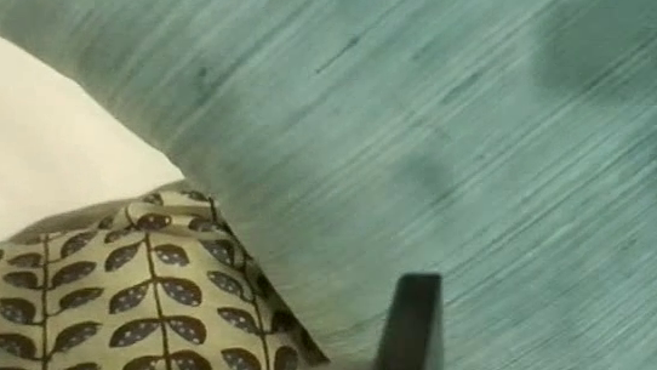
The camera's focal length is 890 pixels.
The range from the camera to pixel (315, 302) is 396 mm.
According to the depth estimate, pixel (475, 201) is 376 mm from the camera.
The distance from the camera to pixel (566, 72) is 354 mm.
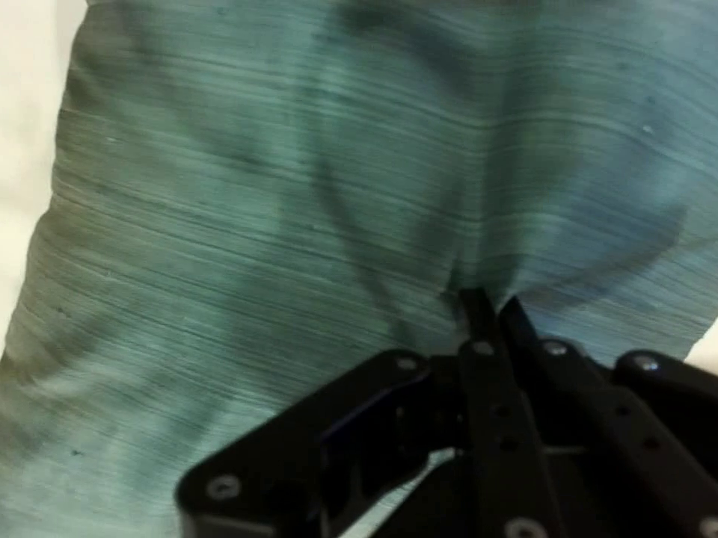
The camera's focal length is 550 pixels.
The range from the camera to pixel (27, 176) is 350 mm.
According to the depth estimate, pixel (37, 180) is 352 mm from the camera.
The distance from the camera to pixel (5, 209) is 352 mm.
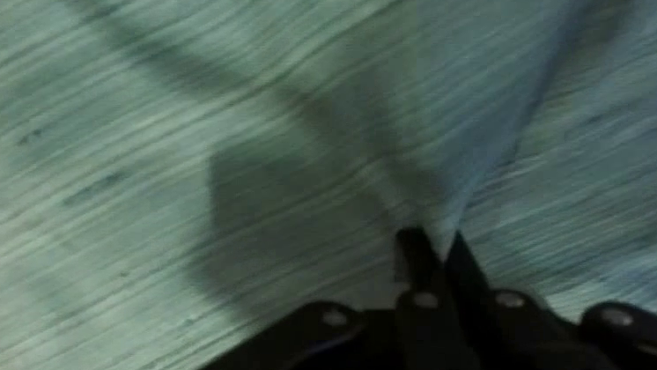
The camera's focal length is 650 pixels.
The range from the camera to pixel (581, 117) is 153 mm.
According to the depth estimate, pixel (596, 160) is 155 mm from the camera.
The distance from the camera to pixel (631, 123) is 154 mm.
